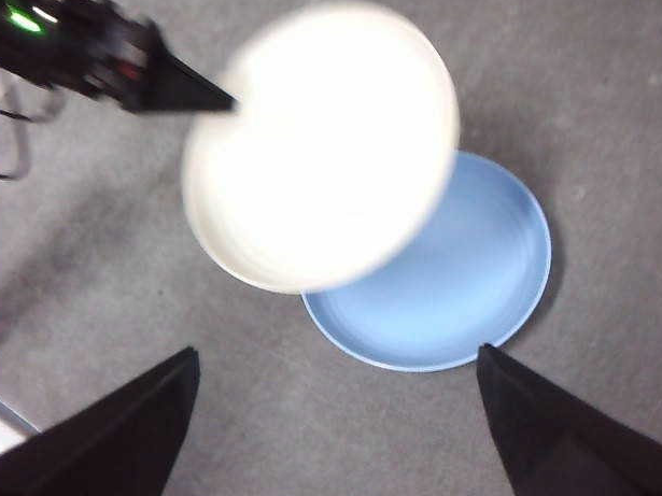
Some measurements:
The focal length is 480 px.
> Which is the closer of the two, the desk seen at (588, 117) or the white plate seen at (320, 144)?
The white plate
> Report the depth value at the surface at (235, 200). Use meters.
0.356 m
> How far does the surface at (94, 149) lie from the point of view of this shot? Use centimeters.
61.5 cm
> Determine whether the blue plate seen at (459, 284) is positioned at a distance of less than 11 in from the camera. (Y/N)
N
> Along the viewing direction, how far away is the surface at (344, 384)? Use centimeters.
37.7 cm
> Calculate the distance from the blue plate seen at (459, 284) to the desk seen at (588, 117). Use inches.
7.9 in
